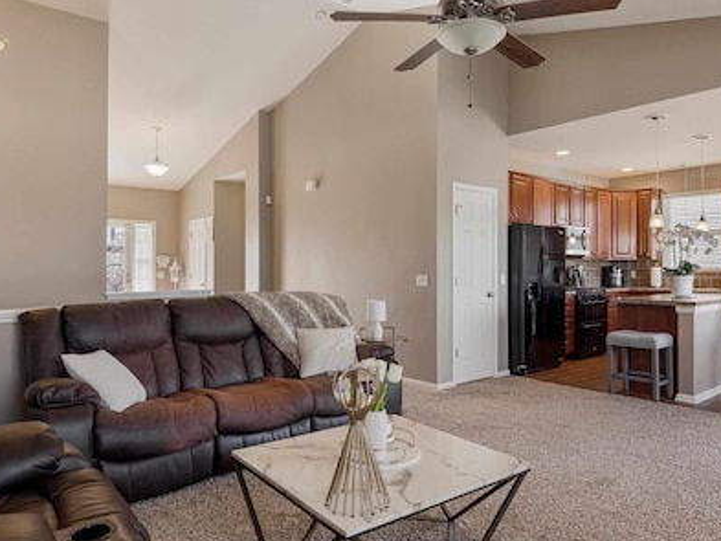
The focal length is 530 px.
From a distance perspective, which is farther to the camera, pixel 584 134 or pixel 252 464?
pixel 584 134

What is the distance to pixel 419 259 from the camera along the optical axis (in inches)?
209

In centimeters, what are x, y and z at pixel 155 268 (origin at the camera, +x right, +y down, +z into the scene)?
(-386, -4, 1033)

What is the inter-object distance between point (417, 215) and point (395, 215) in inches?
12.3

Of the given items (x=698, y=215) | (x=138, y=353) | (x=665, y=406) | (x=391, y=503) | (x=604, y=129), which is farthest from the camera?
(x=698, y=215)

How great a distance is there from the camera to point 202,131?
7788mm

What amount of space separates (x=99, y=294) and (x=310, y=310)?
228 centimetres

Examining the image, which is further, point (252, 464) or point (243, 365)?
point (243, 365)

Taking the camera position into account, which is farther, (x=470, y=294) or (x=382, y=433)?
(x=470, y=294)

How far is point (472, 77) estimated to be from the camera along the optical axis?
213 inches

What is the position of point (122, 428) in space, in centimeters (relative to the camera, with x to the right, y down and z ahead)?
(-119, 79, 277)

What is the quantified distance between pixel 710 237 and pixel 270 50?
5.35 m

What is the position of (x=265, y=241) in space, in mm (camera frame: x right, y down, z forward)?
(-1298, -410, 7434)

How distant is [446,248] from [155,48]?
3.62 metres

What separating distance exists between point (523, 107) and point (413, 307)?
2.45 meters

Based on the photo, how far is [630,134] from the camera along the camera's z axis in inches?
216

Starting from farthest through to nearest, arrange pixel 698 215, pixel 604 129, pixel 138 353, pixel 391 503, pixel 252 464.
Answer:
pixel 698 215 > pixel 604 129 > pixel 138 353 > pixel 252 464 > pixel 391 503

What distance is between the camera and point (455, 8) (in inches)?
95.9

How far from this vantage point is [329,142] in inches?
253

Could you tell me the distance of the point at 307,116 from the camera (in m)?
6.78

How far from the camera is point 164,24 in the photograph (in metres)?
5.16

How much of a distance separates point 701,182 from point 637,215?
950 mm

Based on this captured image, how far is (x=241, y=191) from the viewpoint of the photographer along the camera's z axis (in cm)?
918
